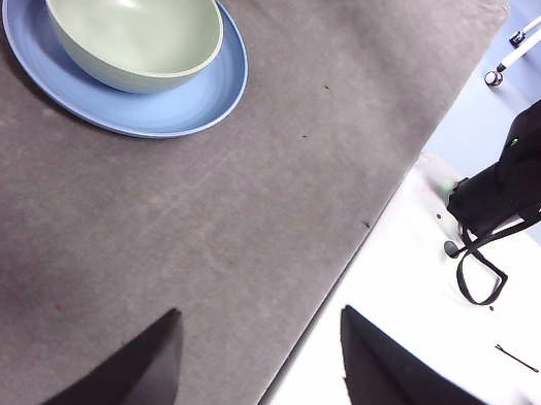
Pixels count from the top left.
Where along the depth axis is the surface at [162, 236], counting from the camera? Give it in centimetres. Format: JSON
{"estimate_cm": 35.5}
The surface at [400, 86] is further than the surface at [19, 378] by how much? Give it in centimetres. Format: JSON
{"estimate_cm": 30.2}
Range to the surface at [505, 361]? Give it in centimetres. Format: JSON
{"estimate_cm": 46.3}
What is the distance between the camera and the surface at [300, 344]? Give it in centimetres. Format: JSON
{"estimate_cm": 37.2}
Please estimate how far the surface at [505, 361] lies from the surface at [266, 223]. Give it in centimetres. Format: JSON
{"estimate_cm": 27.7}
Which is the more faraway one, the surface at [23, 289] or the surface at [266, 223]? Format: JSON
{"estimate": "surface at [266, 223]"}
